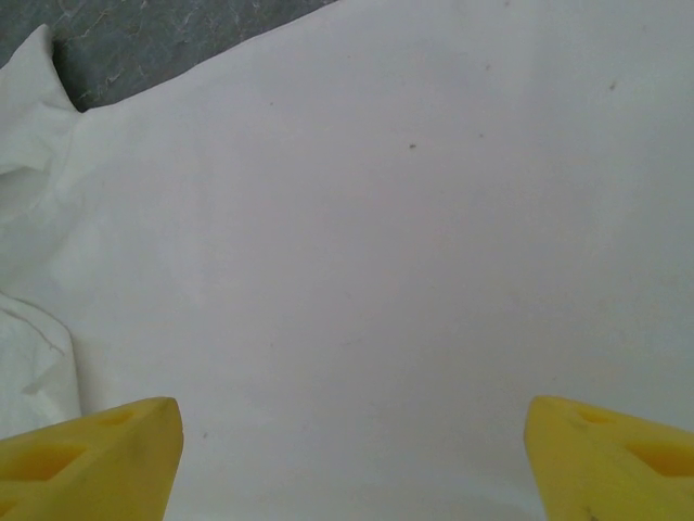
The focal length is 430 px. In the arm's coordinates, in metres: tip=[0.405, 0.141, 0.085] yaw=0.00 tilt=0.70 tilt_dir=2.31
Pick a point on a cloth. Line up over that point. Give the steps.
Cloth: at (398, 219)
Where the gripper would land: (443, 364)
Offset right in the image ≈ -0.016 m
Offset up in the image ≈ 0.052 m
Image right, in the arm's axes = (cos(yaw), sin(yaw)) = (cos(0.00), sin(0.00)) = (1.000, 0.000)
Image up, in the arm's axes = (-sin(yaw), cos(yaw)) = (0.000, 1.000)
Move = offset right · image right + offset up · image up = -0.016 · (1.000, 0.000) + 0.052 · (0.000, 1.000) = (-0.016, 0.052) m
New position = tip + move = (0.405, 0.141) + (-0.016, 0.052) = (0.389, 0.193) m
Distance to move = √((-0.016)² + 0.052²) = 0.054 m
Lined up already (within 0.02 m)? 0.054 ≥ 0.02, so no
